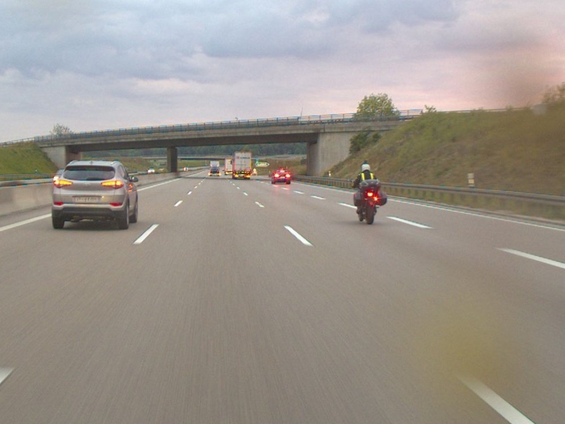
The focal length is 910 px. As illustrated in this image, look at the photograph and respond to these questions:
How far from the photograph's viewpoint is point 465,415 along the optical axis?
19.9ft

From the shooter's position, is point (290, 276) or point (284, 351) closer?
point (284, 351)

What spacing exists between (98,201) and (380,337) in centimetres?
1189

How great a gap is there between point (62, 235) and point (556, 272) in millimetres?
11554

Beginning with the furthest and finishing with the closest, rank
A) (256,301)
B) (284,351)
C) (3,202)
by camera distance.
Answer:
(3,202), (256,301), (284,351)

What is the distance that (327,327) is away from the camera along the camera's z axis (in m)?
9.28

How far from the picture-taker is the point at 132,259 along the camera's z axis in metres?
15.9

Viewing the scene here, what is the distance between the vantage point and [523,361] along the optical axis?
7771 millimetres

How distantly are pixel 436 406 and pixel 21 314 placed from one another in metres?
5.30

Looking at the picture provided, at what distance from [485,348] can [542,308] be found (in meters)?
2.80

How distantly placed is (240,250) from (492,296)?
276 inches

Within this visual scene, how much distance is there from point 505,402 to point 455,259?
408 inches

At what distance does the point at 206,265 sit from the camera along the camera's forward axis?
15.0 m

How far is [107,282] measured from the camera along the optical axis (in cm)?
1263

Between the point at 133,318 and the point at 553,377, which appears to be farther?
the point at 133,318

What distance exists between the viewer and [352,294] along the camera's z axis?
11.8 metres

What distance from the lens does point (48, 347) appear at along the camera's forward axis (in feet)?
26.3

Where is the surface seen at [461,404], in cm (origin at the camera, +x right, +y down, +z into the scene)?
(122, 124, 631)

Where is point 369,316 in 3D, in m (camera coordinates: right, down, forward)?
(0.95, 1.08, 10.04)

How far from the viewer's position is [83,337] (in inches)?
338

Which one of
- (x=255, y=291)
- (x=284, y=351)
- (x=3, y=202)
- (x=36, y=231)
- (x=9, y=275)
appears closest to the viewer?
(x=284, y=351)

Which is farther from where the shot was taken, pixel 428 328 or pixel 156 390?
pixel 428 328

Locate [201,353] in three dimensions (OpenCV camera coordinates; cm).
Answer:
(-70, 117, 788)
